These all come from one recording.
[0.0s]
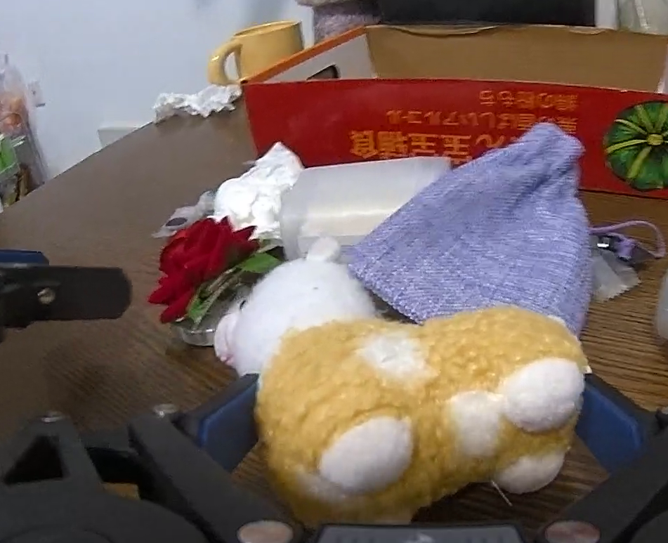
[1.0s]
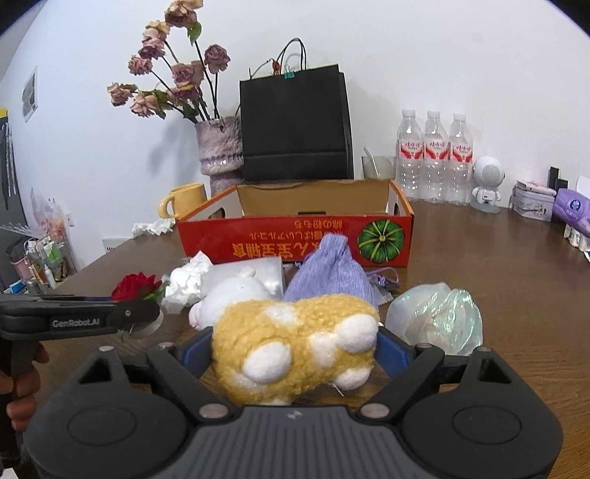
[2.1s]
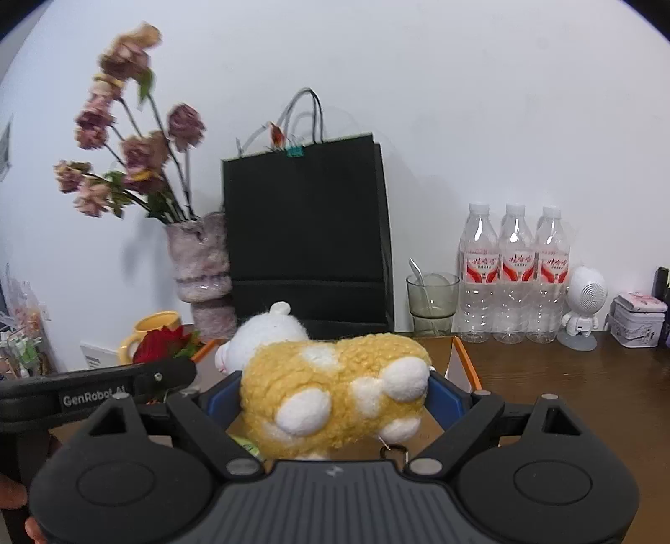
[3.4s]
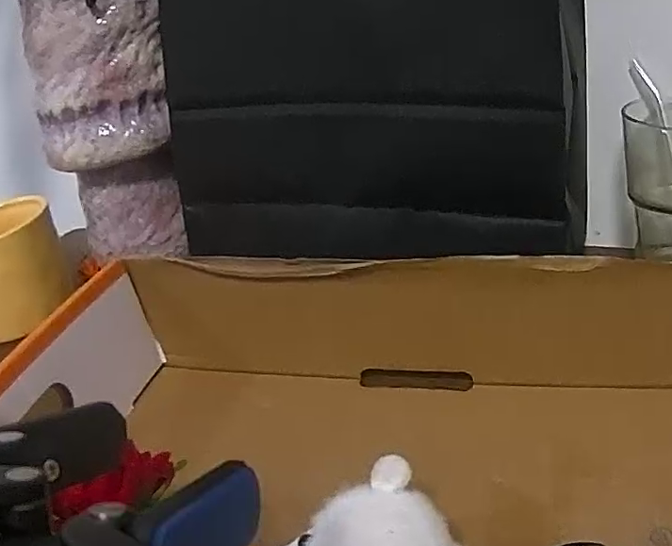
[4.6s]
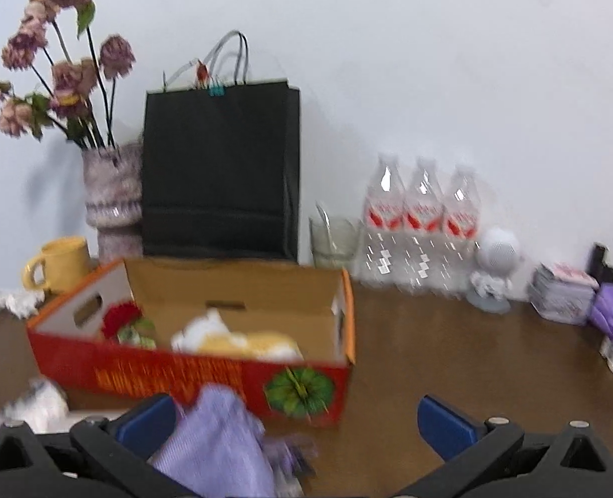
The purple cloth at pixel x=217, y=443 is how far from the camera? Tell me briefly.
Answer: Maybe 0.232 m.
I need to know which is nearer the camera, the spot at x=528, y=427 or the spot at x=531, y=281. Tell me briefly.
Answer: Should be the spot at x=528, y=427.
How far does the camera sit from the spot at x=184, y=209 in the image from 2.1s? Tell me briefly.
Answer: Looks like 0.519 m.
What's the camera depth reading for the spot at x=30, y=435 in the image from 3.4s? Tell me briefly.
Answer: Looks like 0.152 m.
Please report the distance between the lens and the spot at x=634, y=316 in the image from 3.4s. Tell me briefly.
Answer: 0.300 m from the camera.
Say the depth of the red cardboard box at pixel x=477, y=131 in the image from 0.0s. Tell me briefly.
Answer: Around 0.307 m.
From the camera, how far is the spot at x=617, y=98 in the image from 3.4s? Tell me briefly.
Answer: 0.424 m or so.
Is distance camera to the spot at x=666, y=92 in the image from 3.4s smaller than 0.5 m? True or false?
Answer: true
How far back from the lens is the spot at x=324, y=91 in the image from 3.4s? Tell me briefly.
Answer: Roughly 0.391 m from the viewpoint.
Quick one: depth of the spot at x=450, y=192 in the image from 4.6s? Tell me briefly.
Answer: Close to 0.567 m.
